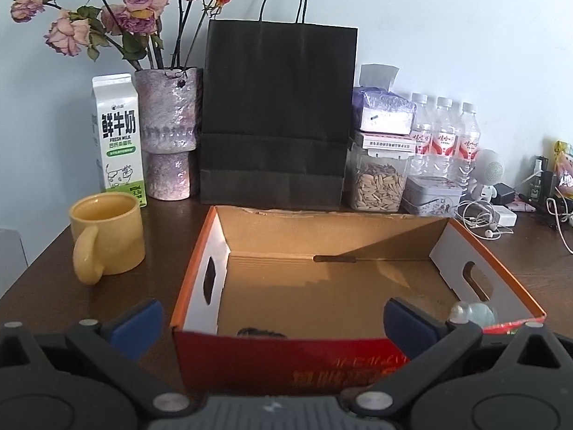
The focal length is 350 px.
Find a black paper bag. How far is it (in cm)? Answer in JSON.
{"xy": [277, 82], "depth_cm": 55.1}
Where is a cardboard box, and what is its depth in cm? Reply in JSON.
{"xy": [311, 277], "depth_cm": 42.3}
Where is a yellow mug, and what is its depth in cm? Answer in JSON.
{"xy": [119, 241], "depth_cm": 38.7}
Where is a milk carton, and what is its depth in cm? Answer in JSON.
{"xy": [117, 103], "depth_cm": 49.6}
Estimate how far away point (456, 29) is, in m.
0.593
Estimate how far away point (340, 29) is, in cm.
50.5
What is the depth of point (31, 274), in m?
0.374
